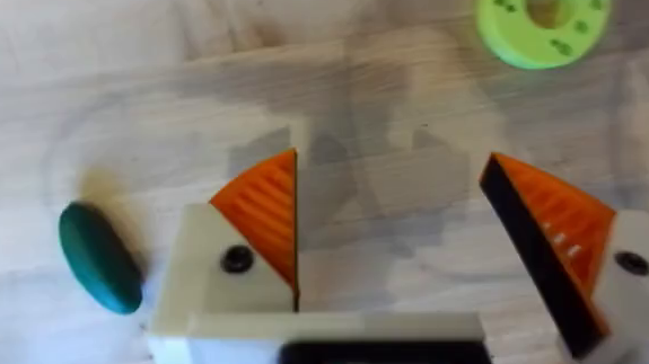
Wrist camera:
[request] how long is the thing, the dark green oval vegetable
Give it in meters.
[reply] 0.09
[request] Tell me how far into the scene the dark green oval vegetable sits, measured from the camera. Give it in meters.
[reply] 0.29
